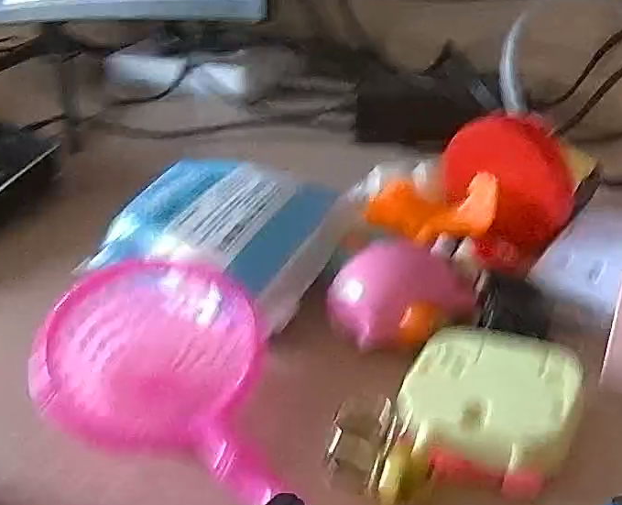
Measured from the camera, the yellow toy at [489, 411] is 20 cm away.
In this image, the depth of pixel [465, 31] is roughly 46 cm.
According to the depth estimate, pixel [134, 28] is 65 cm from the camera.
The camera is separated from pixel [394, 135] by 42 cm.
